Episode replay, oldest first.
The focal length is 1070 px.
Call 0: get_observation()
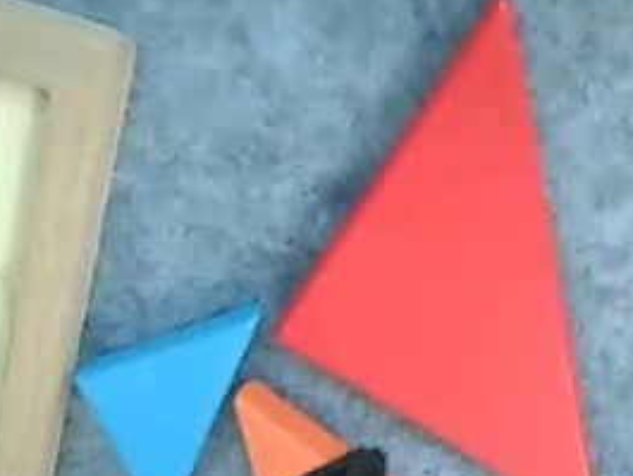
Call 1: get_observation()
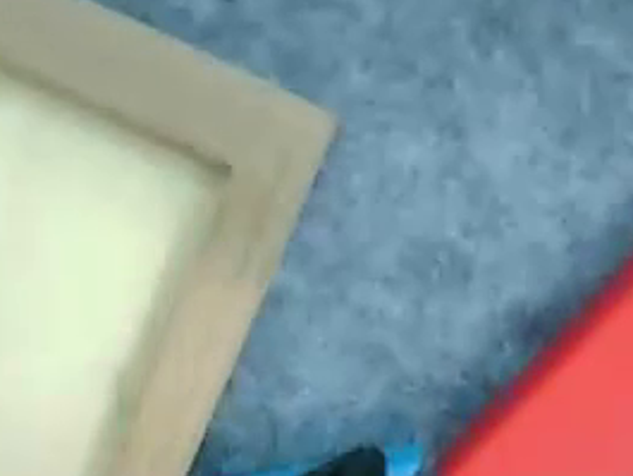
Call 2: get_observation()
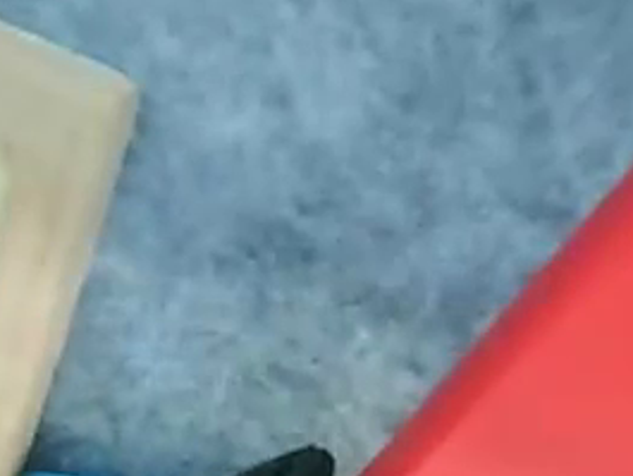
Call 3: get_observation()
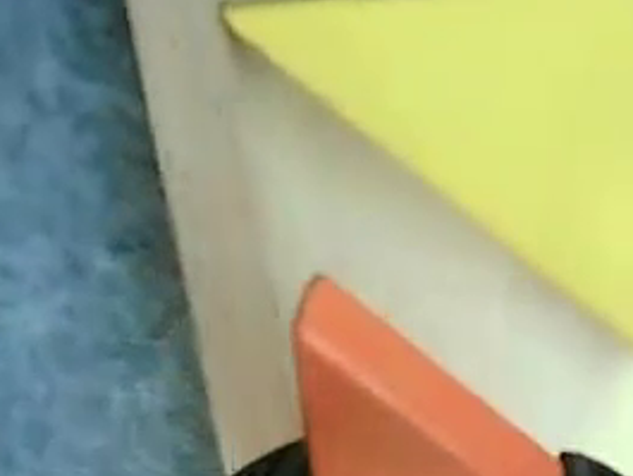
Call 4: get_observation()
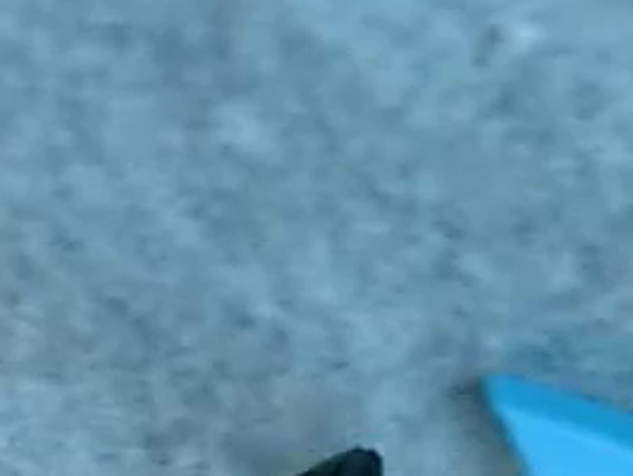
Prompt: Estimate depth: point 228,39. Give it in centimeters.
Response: 10 cm

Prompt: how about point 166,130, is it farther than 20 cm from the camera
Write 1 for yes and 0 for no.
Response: 0

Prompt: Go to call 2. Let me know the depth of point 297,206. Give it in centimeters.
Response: 13 cm

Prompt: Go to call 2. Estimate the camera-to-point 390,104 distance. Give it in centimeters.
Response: 12 cm

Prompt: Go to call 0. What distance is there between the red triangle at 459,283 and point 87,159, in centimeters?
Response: 6 cm

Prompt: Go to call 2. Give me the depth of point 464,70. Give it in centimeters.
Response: 12 cm

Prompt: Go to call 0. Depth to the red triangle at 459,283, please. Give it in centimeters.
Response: 17 cm

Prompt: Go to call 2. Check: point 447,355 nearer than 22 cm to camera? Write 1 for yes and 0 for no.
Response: 1

